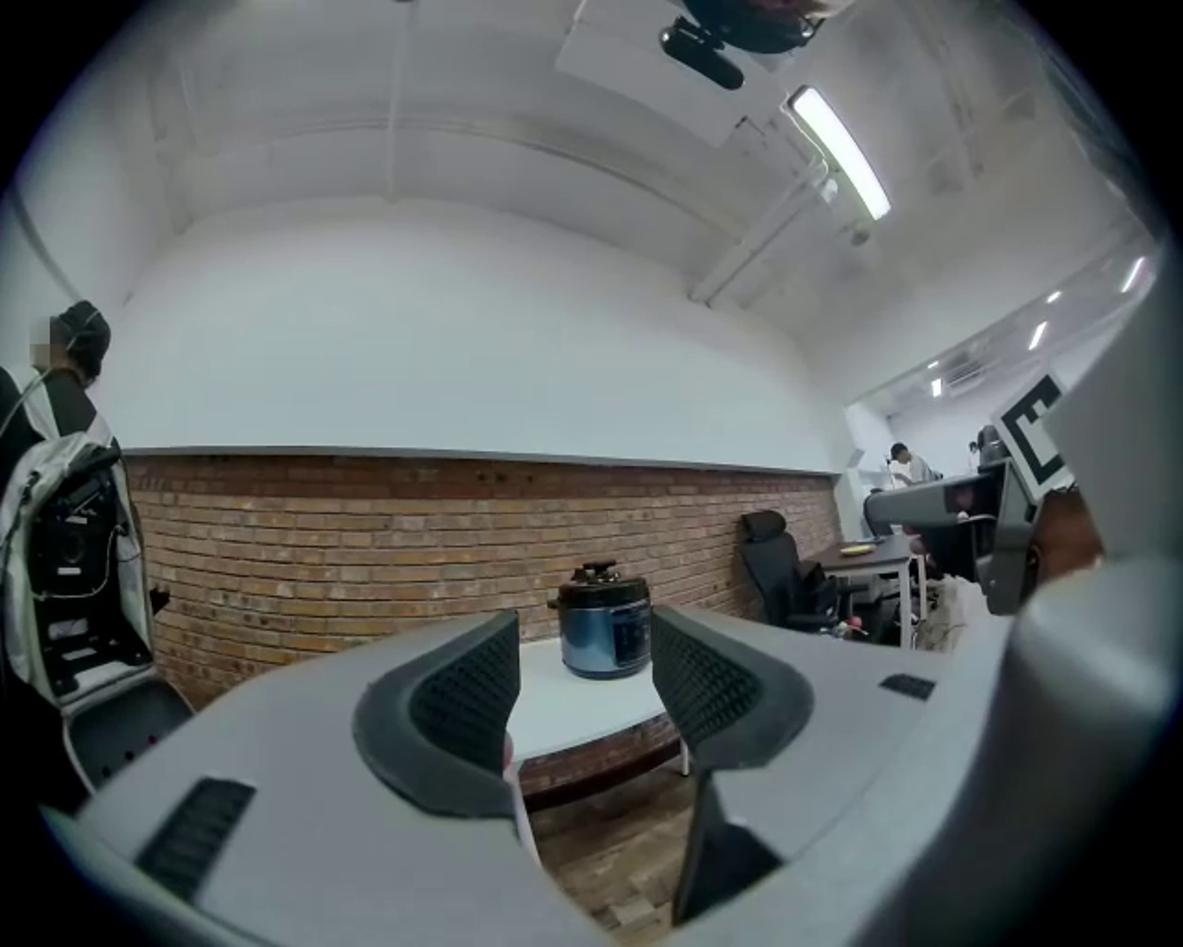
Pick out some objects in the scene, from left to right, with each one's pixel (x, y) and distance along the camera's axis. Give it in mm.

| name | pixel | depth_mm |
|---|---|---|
| blue electric pressure cooker | [605, 626] | 582 |
| black office chair | [795, 592] | 1178 |

